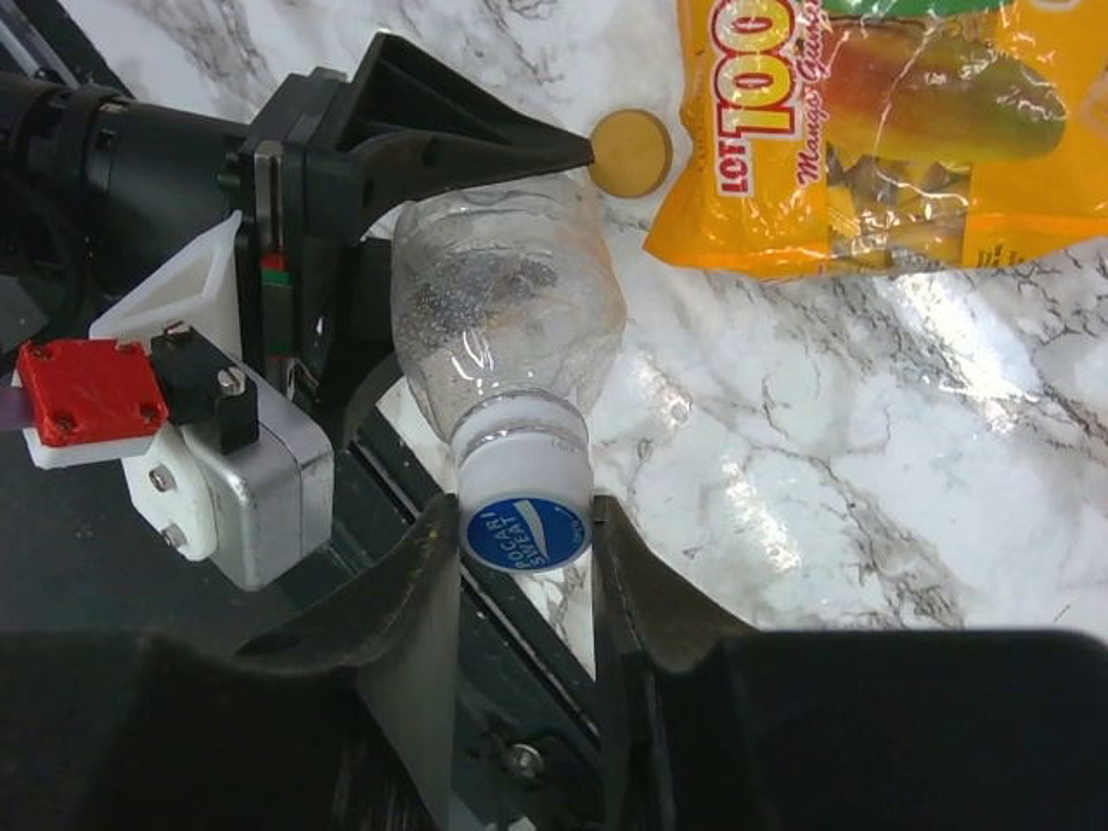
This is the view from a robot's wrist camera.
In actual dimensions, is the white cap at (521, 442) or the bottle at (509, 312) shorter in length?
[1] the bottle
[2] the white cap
2
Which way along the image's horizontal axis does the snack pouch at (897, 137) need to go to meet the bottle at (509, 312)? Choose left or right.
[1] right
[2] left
2
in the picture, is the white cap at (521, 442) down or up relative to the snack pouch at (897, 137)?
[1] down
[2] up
1
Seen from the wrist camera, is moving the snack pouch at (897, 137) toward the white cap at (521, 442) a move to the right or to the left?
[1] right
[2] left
2
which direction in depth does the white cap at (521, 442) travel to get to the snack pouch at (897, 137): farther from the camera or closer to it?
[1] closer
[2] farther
2
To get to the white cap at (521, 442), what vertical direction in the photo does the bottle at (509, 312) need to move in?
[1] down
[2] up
1
